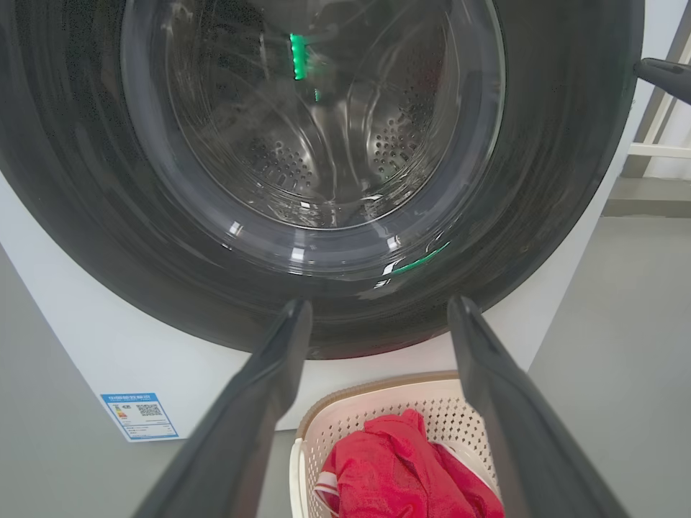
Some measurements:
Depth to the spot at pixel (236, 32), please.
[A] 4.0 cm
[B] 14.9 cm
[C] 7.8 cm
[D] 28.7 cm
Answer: [D] 28.7 cm
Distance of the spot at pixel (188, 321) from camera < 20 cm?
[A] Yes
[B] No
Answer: [B] No
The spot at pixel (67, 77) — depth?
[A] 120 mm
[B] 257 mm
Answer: [B] 257 mm
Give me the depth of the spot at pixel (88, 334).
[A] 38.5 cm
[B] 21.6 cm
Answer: [A] 38.5 cm
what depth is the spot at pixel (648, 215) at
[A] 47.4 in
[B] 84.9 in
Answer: [A] 47.4 in
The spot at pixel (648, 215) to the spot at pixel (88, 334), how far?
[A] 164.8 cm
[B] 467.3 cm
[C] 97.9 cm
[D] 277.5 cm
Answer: [A] 164.8 cm
